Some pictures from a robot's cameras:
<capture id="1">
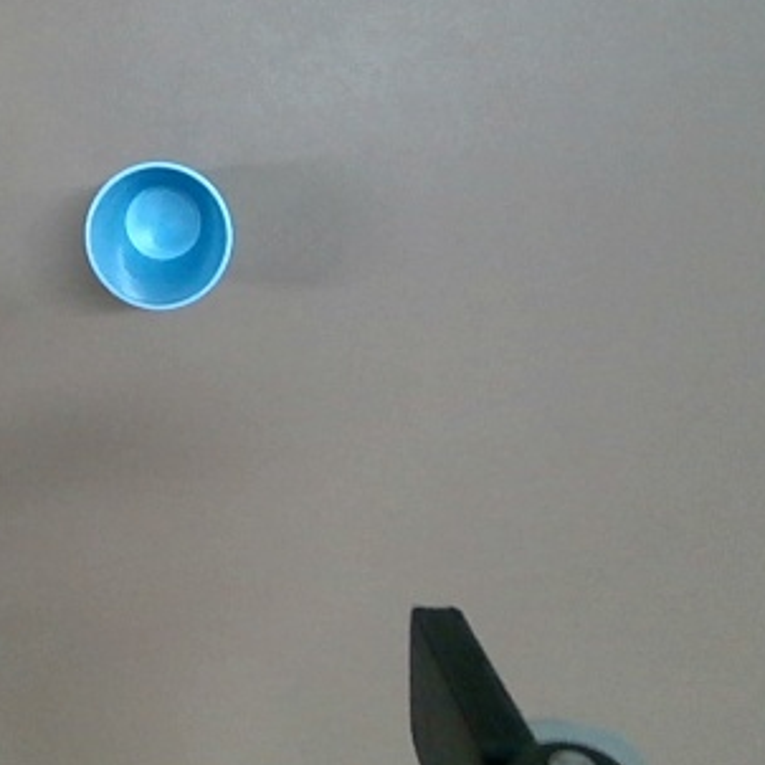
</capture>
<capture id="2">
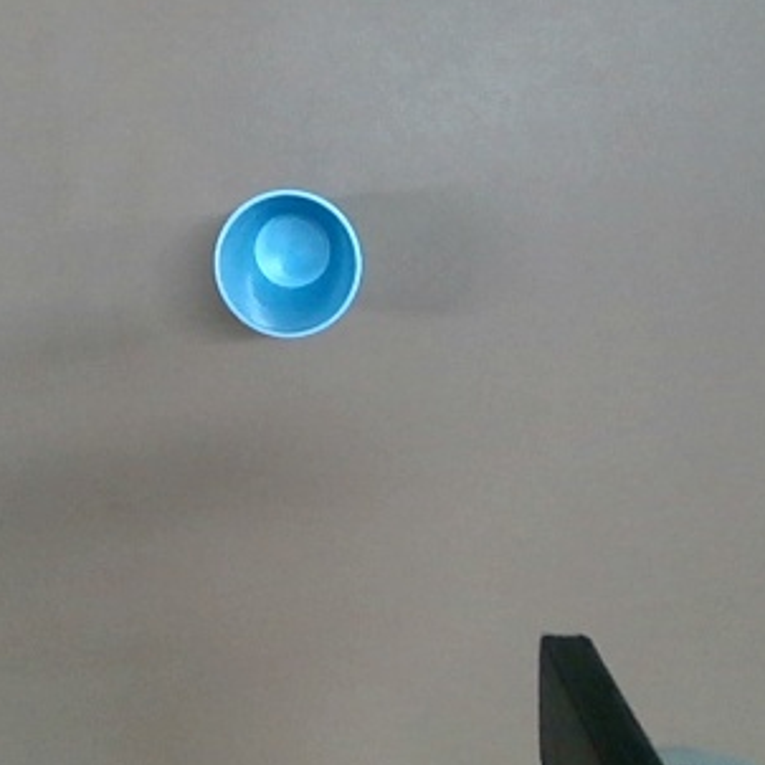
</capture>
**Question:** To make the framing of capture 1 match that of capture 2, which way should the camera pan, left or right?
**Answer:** Left

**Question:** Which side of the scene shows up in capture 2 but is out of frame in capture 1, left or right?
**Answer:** Left

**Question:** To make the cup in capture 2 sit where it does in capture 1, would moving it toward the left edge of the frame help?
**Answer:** Yes

